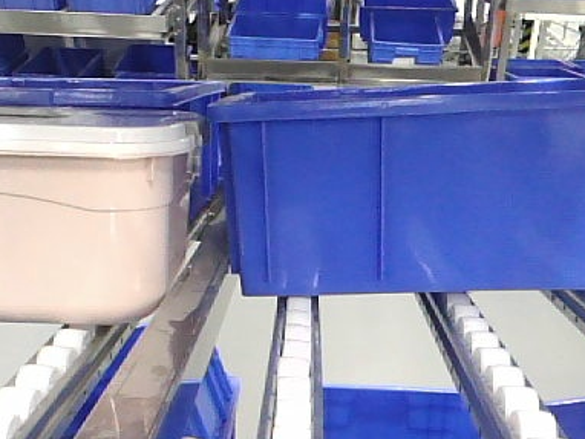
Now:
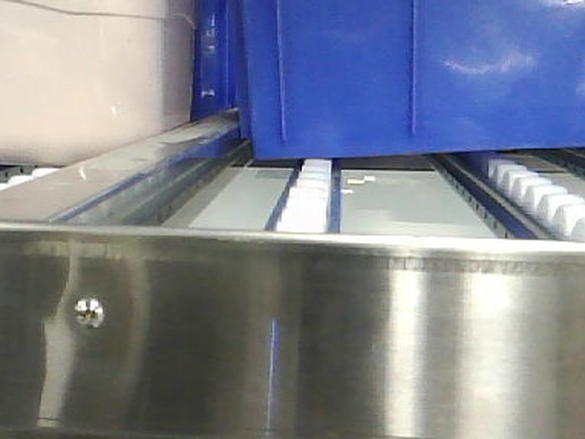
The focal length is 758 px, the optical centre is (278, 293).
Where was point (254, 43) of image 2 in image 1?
[244, 202]
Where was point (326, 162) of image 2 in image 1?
[307, 302]
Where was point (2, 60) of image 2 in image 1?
[29, 247]
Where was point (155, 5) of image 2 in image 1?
[163, 196]
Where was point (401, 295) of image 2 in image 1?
out of view
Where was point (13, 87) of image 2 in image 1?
[38, 268]
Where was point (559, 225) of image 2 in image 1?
[503, 405]
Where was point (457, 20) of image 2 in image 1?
[418, 186]
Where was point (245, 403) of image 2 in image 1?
out of view
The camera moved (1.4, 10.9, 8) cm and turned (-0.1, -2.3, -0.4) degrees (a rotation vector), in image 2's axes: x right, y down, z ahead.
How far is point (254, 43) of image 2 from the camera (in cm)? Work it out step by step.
In image 1: (244, 202)
Lens distortion: small
Corrected for the turn = (244, 202) rotated by (0.1, 2.3, 0.4) degrees = (275, 201)
Disparity in y = 201 - 43 = 158 px
Pixels from centre = 201 - 293 = -92 px
Depth = (focal length · move down - pixels from centre · move ahead) / disparity = (758 · 10.9 - (-92) · 8) / 158 = (8262.2 - (-736)) / 158 = 8998.2 / 158 = 57.0 cm
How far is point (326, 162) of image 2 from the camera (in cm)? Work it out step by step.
In image 1: (307, 302)
Lens distortion: small
Corrected for the turn = (307, 302) rotated by (0.1, 2.3, 0.4) degrees = (337, 301)
Disparity in y = 301 - 162 = 139 px
Pixels from centre = 301 - 293 = 8 px
Depth = (focal length · move down - pixels from centre · move ahead) / disparity = (758 · 10.9 - 8 · 8) / 139 = (8262.2 - 64) / 139 = 8198.2 / 139 = 59.0 cm
